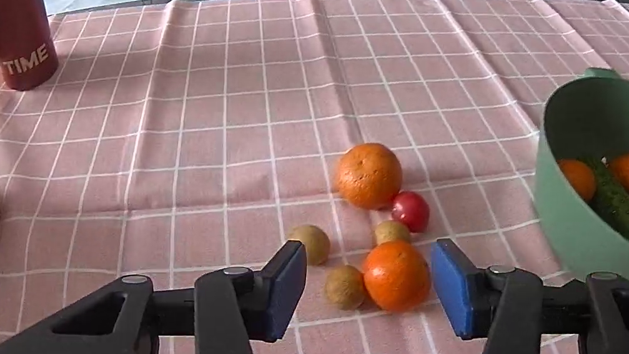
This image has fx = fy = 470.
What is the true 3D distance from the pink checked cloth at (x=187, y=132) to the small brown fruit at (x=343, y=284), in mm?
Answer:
199 millimetres
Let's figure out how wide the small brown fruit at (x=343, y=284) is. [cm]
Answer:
2.3 centimetres
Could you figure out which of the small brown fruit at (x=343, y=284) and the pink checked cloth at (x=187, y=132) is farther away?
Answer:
The pink checked cloth
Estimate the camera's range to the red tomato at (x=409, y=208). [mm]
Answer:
308 millimetres
